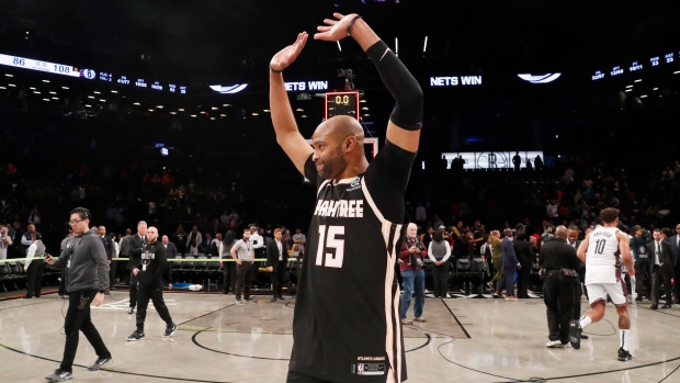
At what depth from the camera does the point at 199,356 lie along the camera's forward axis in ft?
25.6

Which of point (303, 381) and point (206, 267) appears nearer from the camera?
point (303, 381)

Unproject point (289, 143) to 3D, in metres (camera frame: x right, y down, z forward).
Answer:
(-0.27, -0.26, 2.87)

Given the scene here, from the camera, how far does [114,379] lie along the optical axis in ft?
21.7

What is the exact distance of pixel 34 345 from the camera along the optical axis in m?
8.57

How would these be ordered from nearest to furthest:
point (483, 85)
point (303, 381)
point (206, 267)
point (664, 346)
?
point (303, 381)
point (664, 346)
point (206, 267)
point (483, 85)

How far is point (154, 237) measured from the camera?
9.38m

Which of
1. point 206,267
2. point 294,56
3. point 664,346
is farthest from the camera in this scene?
point 206,267

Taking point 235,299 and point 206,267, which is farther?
point 206,267

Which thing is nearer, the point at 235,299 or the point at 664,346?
the point at 664,346

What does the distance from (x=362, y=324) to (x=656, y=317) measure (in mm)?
12090

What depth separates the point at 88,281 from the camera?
22.4ft

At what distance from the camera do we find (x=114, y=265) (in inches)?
669

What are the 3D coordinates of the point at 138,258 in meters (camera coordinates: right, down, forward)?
(-4.13, 1.37, 10.96)

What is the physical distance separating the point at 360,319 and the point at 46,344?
326 inches

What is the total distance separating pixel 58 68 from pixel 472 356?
79.3 feet

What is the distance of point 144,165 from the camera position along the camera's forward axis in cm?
2705

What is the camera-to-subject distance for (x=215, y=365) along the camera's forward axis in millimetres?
7227

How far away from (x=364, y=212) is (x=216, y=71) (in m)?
29.6

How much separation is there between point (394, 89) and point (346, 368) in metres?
1.16

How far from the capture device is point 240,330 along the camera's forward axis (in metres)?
9.85

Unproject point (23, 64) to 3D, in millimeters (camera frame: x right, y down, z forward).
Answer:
(-14016, -5635, 23688)

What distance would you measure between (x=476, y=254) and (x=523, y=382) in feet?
38.1
